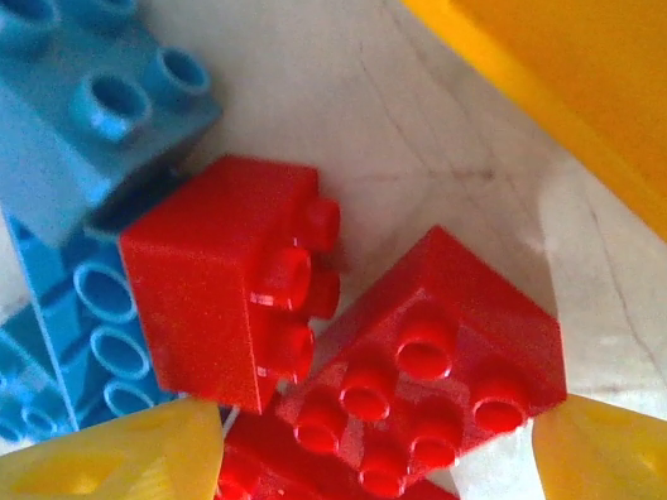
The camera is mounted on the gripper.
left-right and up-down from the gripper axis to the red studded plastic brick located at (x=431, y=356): Right: 0.9 centimetres / up: 1.9 centimetres
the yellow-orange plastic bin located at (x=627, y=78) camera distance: 6.8 centimetres
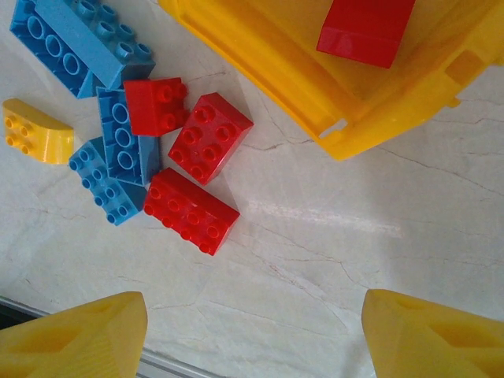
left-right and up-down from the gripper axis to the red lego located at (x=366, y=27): Right: 4.7 centimetres / up: 7.7 centimetres
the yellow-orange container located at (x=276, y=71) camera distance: 13.4 centimetres
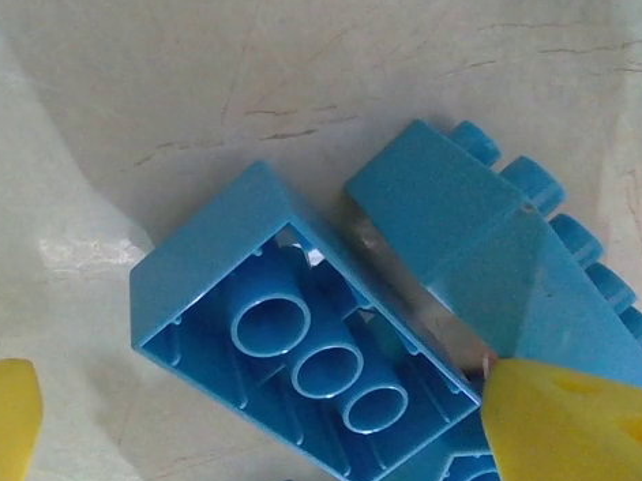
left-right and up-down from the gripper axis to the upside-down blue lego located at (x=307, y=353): Right: 0.8 centimetres / up: 0.8 centimetres
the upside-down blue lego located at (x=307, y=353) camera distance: 8.9 centimetres
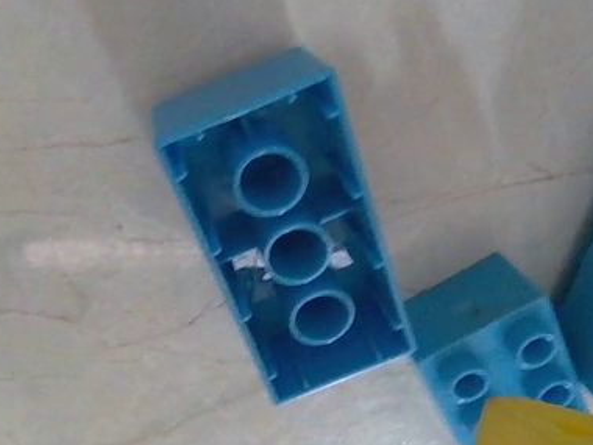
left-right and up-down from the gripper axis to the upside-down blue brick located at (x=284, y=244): Right: 1.2 centimetres / up: 1.2 centimetres
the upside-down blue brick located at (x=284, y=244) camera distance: 11.9 centimetres
